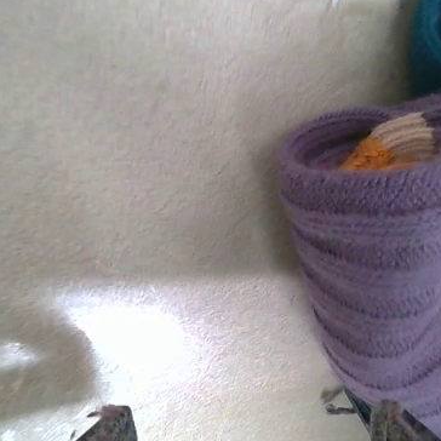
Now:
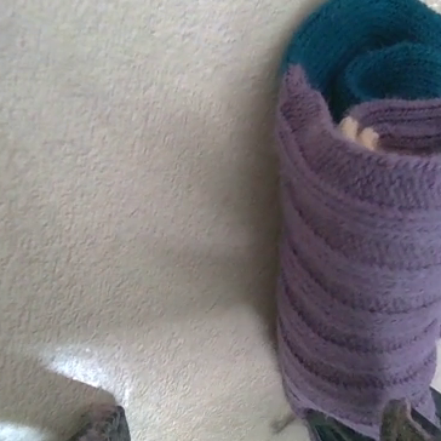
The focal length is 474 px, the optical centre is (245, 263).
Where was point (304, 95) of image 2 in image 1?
moved
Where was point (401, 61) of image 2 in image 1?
moved
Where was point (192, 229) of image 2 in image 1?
[124, 117]
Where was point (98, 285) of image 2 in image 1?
[15, 176]
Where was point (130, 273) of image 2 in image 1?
[52, 164]
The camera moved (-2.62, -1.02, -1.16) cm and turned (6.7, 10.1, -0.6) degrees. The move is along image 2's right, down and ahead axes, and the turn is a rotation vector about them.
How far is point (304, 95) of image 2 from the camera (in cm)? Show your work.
Match in image 1: it moved, so can't triangulate
Estimated depth ≈ 8.9 cm
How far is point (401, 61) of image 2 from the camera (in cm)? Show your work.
Match in image 1: it moved, so can't triangulate
Estimated depth ≈ 9.8 cm
